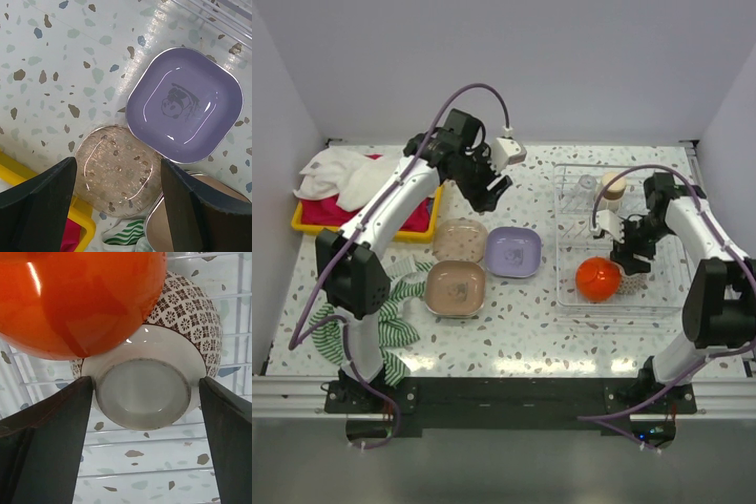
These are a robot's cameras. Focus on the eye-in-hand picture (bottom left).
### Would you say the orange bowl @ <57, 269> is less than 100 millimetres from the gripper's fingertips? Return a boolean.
true

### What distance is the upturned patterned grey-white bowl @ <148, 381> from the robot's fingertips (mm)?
9 millimetres

